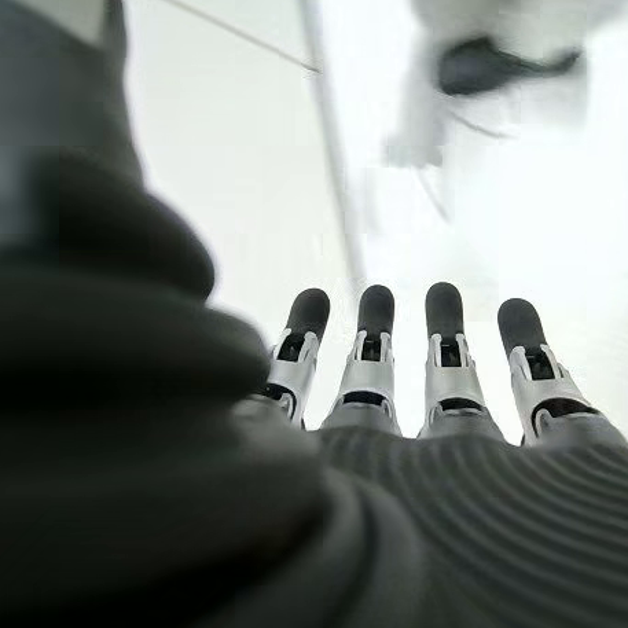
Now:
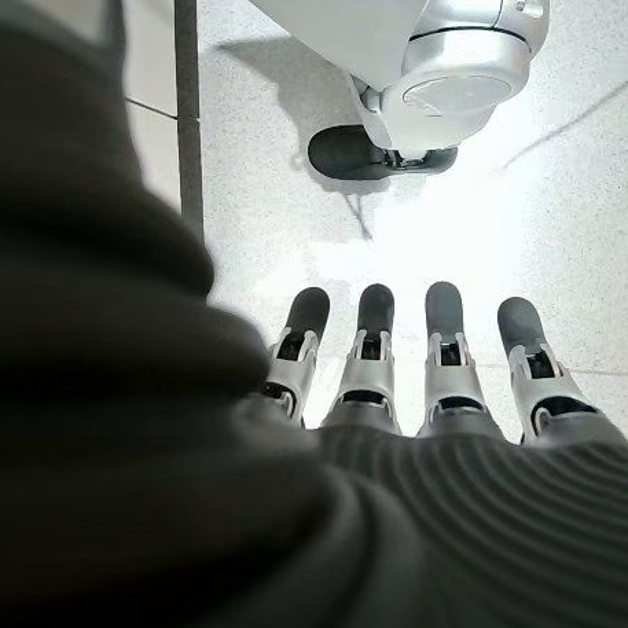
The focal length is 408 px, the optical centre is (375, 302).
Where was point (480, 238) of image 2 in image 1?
[608, 139]
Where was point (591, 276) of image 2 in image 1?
out of view
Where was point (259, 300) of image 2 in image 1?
[381, 237]
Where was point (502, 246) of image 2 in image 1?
out of view
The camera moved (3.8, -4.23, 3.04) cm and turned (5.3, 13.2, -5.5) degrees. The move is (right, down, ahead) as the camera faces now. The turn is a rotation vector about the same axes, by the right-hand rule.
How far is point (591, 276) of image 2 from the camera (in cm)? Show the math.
Match in image 1: out of view, so can't triangulate
Estimated depth ≈ 53.1 cm
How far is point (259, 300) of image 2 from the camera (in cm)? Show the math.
Match in image 1: (381, 237)
Lens distortion: small
Without the rotation = (381, 237) rotated by (-5.3, -13.2, 5.5) degrees = (291, 271)
Shift in x = 291 − 259 = 32 px
Pixels from centre = 291 − 375 = -84 px
Depth = (focal length × move right − pixels from centre × move ahead) ÷ shift = (408 × 3.8 − (-84) × 3.04) ÷ 32 = (1550.4 − (-255.36)) ÷ 32 = 1805.76 ÷ 32 = 56.4 cm
